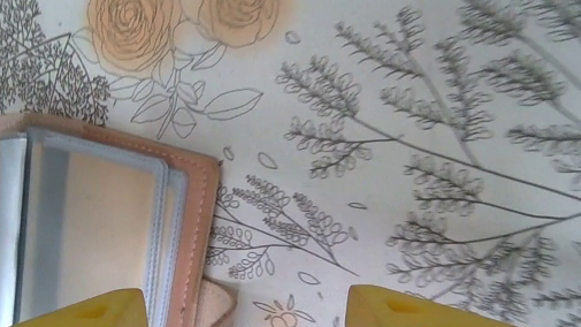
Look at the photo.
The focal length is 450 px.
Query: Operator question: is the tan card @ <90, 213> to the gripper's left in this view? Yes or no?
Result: Yes.
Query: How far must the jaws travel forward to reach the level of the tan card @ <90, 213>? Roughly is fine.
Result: 6 centimetres.
